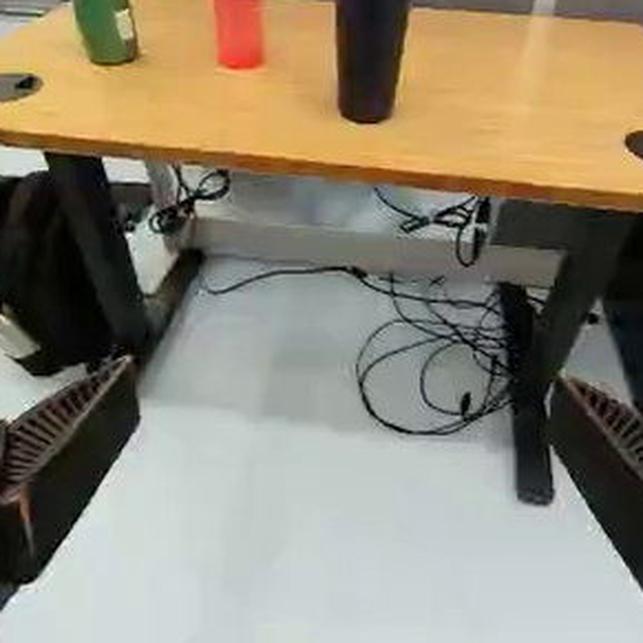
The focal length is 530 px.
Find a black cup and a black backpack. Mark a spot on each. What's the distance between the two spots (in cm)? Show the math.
Black cup: at (370, 40), depth: about 57.4 cm
Black backpack: at (38, 268), depth: about 107.4 cm
Difference in the image plane: about 69.7 cm
Depth difference = 107.4 - 57.4 = 50.0 cm
Distance = sqrt(difference in the image plane^2 + depth difference^2) = sqrt(69.7^2 + 50.0^2) = 85.8 cm
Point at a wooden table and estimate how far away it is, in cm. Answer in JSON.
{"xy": [542, 135], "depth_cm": 64.5}
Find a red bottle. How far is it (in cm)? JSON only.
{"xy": [237, 3], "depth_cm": 71.6}
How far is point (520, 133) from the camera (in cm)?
64.8
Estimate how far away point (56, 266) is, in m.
1.09
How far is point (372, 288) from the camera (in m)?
1.42
